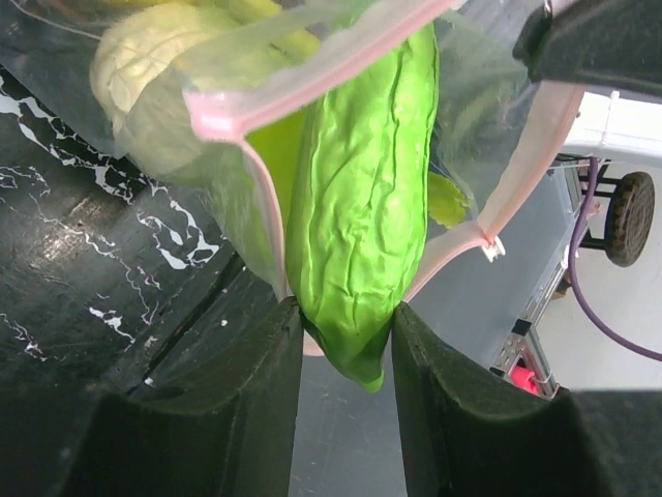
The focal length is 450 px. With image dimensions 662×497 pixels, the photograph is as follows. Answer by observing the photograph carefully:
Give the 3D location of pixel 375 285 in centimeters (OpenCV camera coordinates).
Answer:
(1.3, 1.0, 12.6)

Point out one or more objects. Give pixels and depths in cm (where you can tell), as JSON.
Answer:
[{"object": "zipper", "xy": [336, 57], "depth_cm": 10.2}, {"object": "wrinkled green gourd", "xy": [362, 207], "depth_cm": 12.2}, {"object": "zip-top bag", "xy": [160, 114]}]

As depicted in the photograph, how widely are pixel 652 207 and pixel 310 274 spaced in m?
1.869

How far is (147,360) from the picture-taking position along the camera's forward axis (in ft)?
1.226

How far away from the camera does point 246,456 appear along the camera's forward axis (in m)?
0.071

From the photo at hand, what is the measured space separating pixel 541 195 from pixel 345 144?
0.763 m

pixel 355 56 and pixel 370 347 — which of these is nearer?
pixel 355 56

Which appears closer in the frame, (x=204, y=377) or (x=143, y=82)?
(x=204, y=377)

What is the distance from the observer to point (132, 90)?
0.201 metres

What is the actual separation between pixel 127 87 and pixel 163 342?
23.7 cm

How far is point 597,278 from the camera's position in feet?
7.634

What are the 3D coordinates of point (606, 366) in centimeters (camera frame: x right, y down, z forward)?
(133.3, 56.7, 207.3)

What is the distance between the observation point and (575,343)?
2.214 metres

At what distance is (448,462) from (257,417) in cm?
3.3

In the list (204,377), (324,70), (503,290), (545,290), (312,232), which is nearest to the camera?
(204,377)

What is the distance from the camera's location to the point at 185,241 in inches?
14.73

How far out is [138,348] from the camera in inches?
14.39

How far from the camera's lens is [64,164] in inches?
12.17
